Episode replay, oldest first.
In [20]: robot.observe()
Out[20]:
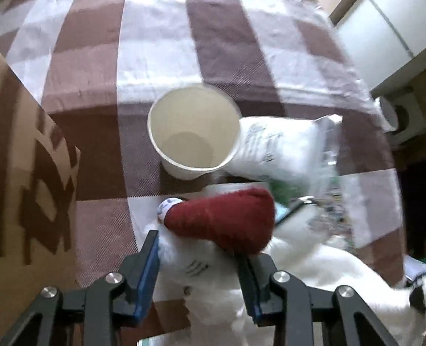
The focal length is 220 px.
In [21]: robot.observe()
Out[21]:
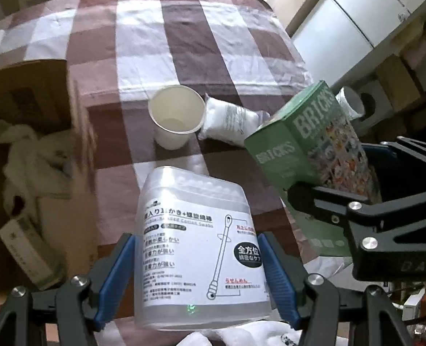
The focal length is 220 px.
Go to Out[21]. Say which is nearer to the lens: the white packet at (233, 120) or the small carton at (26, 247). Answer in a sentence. In the comparison between the white packet at (233, 120) and the small carton at (26, 247), the closer to the camera is the small carton.
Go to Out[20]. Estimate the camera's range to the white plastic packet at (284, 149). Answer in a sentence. The range from the camera to the white plastic packet at (284, 149) is 7.4 in.
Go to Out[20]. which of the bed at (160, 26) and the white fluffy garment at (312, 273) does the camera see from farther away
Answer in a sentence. Of the bed at (160, 26) and the white fluffy garment at (312, 273), the more distant from the viewpoint is the bed.
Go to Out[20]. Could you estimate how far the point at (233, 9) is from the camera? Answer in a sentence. The point at (233, 9) is at a depth of 11.6 in.
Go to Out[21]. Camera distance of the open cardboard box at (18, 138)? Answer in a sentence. Measured from the camera, the open cardboard box at (18, 138) is 7.8 in away.
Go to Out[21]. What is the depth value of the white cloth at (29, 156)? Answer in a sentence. The distance from the camera to the white cloth at (29, 156) is 8.1 in.
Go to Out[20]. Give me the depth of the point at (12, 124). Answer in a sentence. Judging by eye, the point at (12, 124) is 2.9 in from the camera.
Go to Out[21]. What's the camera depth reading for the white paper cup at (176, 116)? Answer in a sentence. The depth of the white paper cup at (176, 116) is 13.0 in.
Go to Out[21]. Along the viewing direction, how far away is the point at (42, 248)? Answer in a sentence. The point at (42, 248) is at a depth of 8.0 in.
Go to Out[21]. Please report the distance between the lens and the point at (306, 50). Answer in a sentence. The distance between the camera and the point at (306, 50) comes out to 54.2 in.
